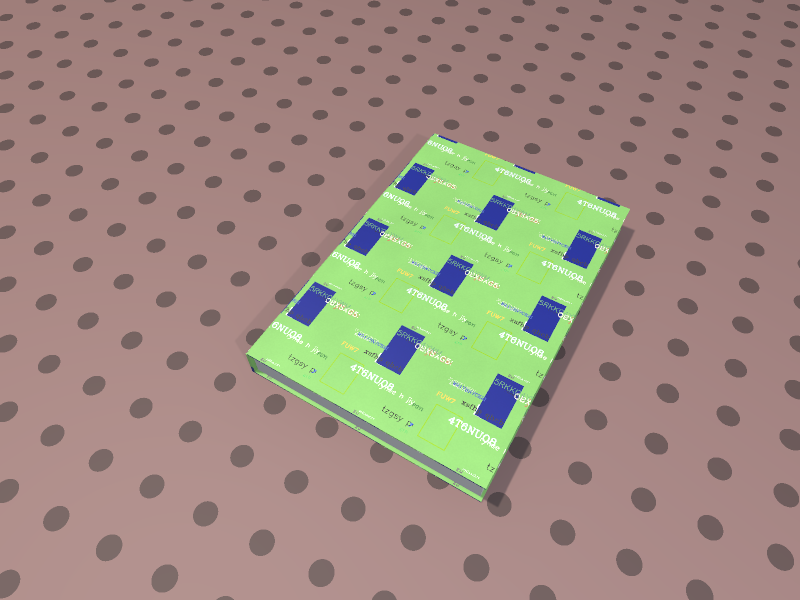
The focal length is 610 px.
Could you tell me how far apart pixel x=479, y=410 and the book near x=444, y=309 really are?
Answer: approx. 0.060 metres
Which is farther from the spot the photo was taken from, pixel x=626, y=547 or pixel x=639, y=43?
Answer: pixel x=639, y=43
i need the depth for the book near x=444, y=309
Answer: approx. 0.324 metres
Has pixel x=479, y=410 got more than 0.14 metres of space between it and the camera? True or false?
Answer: true
